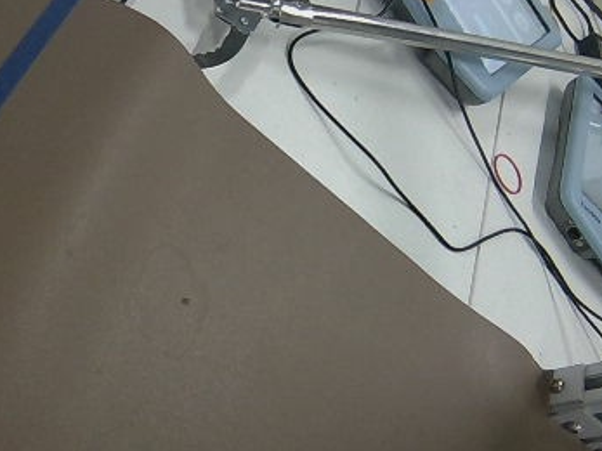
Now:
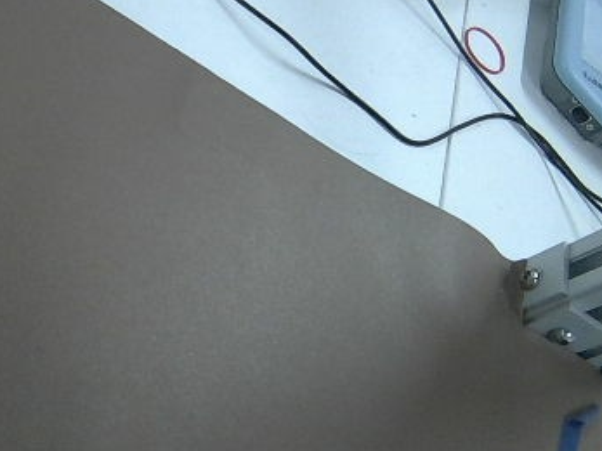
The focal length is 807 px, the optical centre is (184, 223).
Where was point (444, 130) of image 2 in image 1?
[476, 240]
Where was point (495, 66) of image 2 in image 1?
[514, 188]
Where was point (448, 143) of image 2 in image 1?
[478, 250]
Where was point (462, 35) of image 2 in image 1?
[492, 160]
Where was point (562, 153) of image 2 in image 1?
[557, 263]
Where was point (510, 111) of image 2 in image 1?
[523, 227]
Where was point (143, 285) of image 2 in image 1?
[333, 375]
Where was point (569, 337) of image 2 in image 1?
[579, 428]
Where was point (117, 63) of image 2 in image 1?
[315, 216]
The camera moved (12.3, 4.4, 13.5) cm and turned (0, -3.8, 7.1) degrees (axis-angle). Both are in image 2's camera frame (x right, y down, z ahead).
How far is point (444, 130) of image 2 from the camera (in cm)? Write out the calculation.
In image 1: (476, 240)
Lens distortion: small
Corrected for the turn = (476, 240) rotated by (0, 3.8, -7.1) degrees = (538, 200)
Disparity in x = 538 - 444 = 94 px
Pixels from centre = 538 - 184 = 354 px
Depth = (focal length · move right - pixels from centre · move ahead) / disparity = (807 · 12.3 - 354 · 13.5) / 94 = (9926.1 - 4779) / 94 = 5147.1 / 94 = 54.8 cm
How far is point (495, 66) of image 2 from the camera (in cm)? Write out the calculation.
In image 1: (514, 188)
Lens distortion: small
Corrected for the turn = (514, 188) rotated by (0, 3.8, -7.1) degrees = (571, 142)
Disparity in x = 571 - 495 = 76 px
Pixels from centre = 571 - 184 = 387 px
Depth = (focal length · move right - pixels from centre · move ahead) / disparity = (807 · 12.3 - 387 · 13.5) / 76 = (9926.1 - 5224.5) / 76 = 4701.6 / 76 = 61.9 cm
